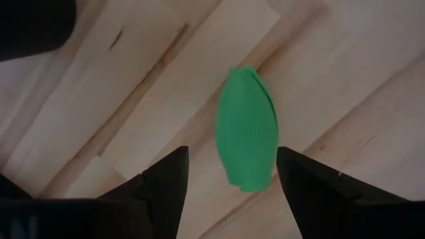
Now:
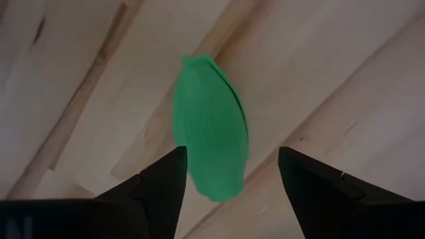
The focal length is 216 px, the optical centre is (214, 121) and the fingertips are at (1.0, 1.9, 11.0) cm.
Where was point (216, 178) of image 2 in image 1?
[248, 172]
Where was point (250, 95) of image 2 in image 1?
[282, 105]
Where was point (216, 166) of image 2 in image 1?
[249, 160]
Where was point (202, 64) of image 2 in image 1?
[246, 74]
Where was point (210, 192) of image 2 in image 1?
[241, 183]
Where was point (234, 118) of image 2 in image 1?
[269, 121]
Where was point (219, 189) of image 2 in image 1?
[249, 181]
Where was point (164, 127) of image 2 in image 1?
[203, 126]
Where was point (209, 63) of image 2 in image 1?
[252, 74]
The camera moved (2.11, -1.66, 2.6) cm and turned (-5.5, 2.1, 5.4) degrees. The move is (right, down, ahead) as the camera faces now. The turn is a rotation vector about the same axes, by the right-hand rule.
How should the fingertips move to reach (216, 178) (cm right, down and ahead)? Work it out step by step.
In image 1: (248, 172)
Lens distortion: small
Corrected for the turn = (248, 172) rotated by (5.5, -2.1, -5.4) degrees = (243, 147)
Parallax in y = 147 − 178 = -31 px
Pixels from centre = 147 − 121 = 26 px
Depth = (focal length × move down − pixels from centre × move ahead) ÷ parallax = (216 × (-1.66) − 26 × 2.6) ÷ (-31) = (-358.56 − 67.6) ÷ (-31) = -426.16 ÷ (-31) = 13.7 cm
Right of the camera = (x − centre x) × depth ÷ focal length = (216 − 214) × 13.7 ÷ 216 = 0.1 cm
Down from the camera = (y − centre y) × depth ÷ focal length = (178 − 121) × 13.7 ÷ 216 = 3.6 cm
From the fingertips = (right, down, depth) − fingertips = (0.1, 3.6, 13.7) − (1.0, 1.9, 11.0) = (-0.9, 1.7, 2.7) cm
If I closed now, would that point be between the fingertips? no
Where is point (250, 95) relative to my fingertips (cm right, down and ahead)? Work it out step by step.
In image 1: (282, 105)
Lens distortion: small
Corrected for the turn = (282, 105) rotated by (5.5, -2.1, -5.4) degrees = (271, 78)
Parallax in x = 271 − 250 = 21 px
Pixels from centre = 271 − 214 = 57 px
Depth = (focal length × move right − pixels from centre × move ahead) ÷ parallax = (216 × 2.11 − 57 × 2.6) ÷ 21 = (455.76 − 148.2) ÷ 21 = 307.56 ÷ 21 = 14.6 cm
Right of the camera = (x − centre x) × depth ÷ focal length = (250 − 214) × 14.6 ÷ 216 = 2.4 cm
Down from the camera = (y − centre y) × depth ÷ focal length = (95 − 121) × 14.6 ÷ 216 = -1.8 cm
From the fingertips = (right, down, depth) − fingertips = (2.4, -1.8, 14.6) − (1.0, 1.9, 11.0) = (1.4, -3.7, 3.6) cm
If I closed now, would that point be between the fingertips? no
